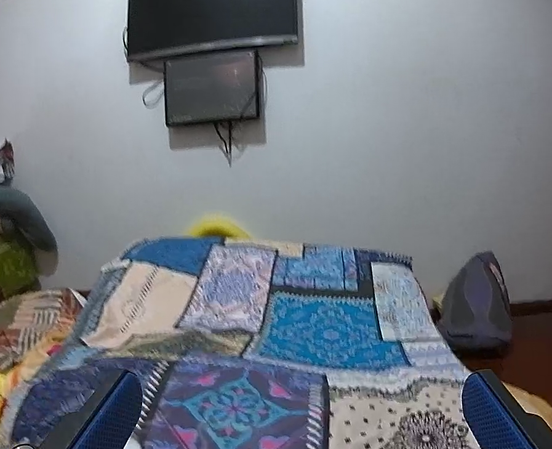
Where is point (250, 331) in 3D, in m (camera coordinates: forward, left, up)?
(0.680, 0.048, -0.196)

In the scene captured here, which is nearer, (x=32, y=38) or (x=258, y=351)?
(x=258, y=351)

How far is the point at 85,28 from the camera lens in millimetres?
1470

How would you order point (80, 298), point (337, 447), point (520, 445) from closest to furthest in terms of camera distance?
1. point (520, 445)
2. point (337, 447)
3. point (80, 298)

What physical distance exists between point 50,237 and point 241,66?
3.945 feet

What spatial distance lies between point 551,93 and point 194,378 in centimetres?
189.8

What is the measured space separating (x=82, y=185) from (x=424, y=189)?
5.109ft

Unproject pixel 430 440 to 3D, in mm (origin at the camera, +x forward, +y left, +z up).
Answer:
(291, -143, -199)

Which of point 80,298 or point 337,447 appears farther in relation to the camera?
point 80,298

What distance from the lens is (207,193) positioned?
1.616 metres

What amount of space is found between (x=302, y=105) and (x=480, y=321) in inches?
44.36

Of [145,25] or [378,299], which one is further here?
[145,25]

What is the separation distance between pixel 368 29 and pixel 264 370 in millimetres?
1443

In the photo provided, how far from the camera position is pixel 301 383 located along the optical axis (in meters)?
0.442

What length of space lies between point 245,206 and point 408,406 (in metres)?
1.318

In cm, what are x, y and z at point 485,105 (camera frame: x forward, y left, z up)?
(144.2, -91.1, 55.5)

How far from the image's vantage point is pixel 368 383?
1.516 ft

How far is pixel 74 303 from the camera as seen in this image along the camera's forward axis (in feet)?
3.455

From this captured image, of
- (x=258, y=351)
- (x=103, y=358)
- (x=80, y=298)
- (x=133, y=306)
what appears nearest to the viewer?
(x=103, y=358)

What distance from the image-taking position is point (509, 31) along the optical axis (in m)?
1.352

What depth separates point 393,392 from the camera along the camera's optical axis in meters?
0.437

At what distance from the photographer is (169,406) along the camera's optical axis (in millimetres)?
388

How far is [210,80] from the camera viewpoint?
4.713 ft
